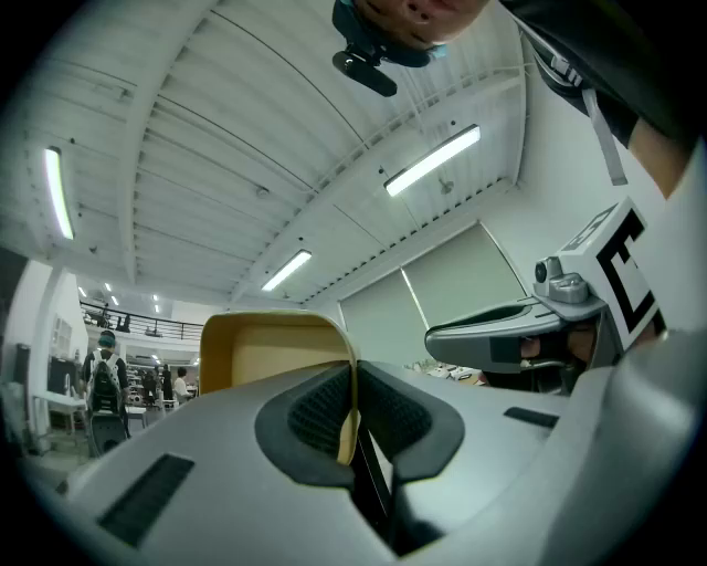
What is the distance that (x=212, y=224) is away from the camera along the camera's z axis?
2242 mm

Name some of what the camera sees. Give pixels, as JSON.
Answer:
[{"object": "tan plastic container", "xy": [272, 347]}]

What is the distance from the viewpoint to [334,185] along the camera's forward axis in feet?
6.650

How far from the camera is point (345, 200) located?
230.7 centimetres

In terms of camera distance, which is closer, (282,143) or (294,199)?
(282,143)

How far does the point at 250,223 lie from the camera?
2419mm

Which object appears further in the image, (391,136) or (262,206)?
(262,206)

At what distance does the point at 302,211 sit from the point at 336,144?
110.3 centimetres

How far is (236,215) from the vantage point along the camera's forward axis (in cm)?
220.7

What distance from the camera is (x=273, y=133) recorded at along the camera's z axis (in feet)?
4.429

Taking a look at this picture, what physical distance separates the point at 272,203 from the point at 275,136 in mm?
971

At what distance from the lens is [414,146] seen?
164.7cm

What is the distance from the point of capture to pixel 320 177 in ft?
6.391

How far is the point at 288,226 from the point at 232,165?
123.5 centimetres

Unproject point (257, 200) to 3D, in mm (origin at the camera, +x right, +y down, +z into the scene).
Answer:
(-1388, -1153, 2077)

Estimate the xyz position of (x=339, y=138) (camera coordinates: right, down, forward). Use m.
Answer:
(-0.164, -1.594, 1.537)

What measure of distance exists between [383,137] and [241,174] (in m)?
1.814
